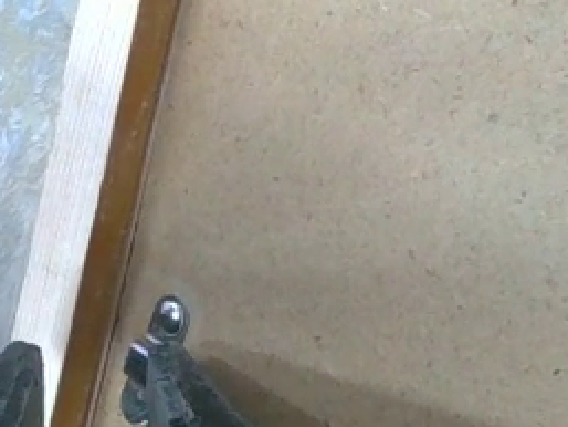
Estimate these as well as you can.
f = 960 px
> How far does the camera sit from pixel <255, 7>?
14.5 centimeters
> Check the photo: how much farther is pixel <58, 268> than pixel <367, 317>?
2.6 centimeters
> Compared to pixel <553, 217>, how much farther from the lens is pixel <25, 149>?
7.7 centimeters
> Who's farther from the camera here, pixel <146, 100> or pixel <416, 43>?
pixel <146, 100>
